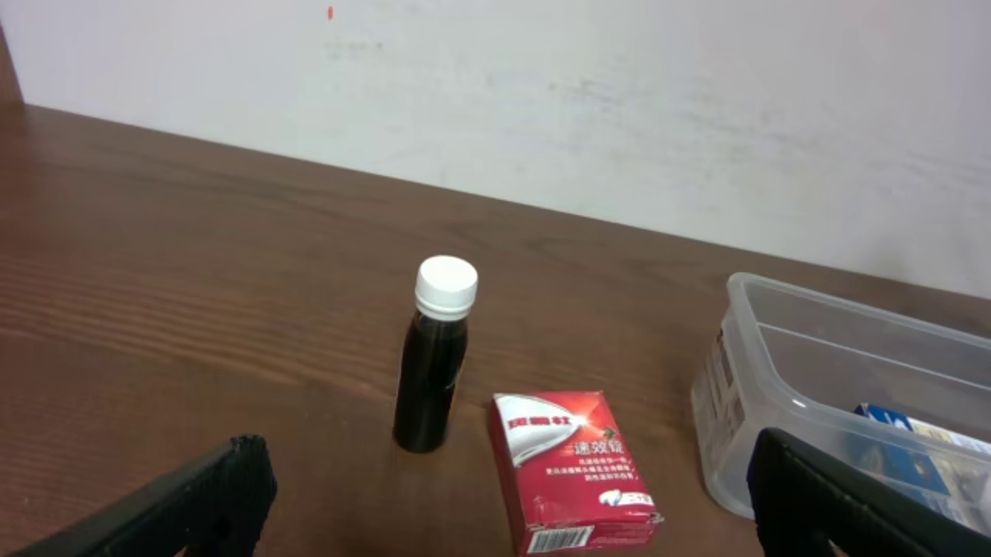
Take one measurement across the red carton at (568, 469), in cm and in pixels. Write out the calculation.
Real size: about 7.0 cm
Edge pixels: (501, 484), (630, 457)
Size in the image = sqrt((630 - 501)^2 + (484 - 457)^2) = 132 px
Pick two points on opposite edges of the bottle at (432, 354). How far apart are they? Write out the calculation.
Real size: about 3.0 cm
Edge pixels: (405, 349), (462, 360)
Size in the image = sqrt((462 - 405)^2 + (360 - 349)^2) = 58 px
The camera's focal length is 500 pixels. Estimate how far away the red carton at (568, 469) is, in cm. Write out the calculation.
Depth = focal length * real size / size in the image = 500 * 7.0 / 132 = 26.5 cm
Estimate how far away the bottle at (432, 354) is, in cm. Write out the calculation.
Depth = focal length * real size / size in the image = 500 * 3.0 / 58 = 25.9 cm
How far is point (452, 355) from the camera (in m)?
0.256
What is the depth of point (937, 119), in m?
0.529
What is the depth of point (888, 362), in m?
0.336
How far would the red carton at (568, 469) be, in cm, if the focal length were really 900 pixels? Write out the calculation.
Depth = focal length * real size / size in the image = 900 * 7.0 / 132 = 47.7 cm
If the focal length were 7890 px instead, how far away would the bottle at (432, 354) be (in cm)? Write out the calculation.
Depth = focal length * real size / size in the image = 7890 * 3.0 / 58 = 408.1 cm
